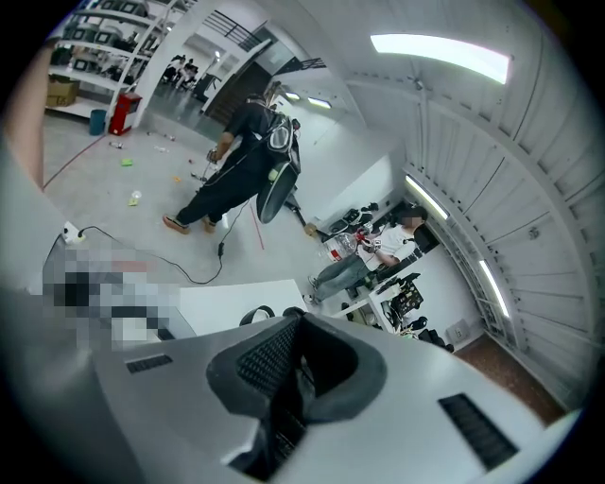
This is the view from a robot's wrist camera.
Prompt: Kindly provide the distance between point (232, 235) and the bag strap at pixel (257, 314). Answer in metres.
Response: About 1.36 m.

Prompt: Find the distance between the bag strap at pixel (257, 314) and the camera. Answer in metres.
Response: About 0.36 m.

Prompt: Tell me the distance between the camera and point (295, 194). Answer in metres.
Response: About 3.56 m.

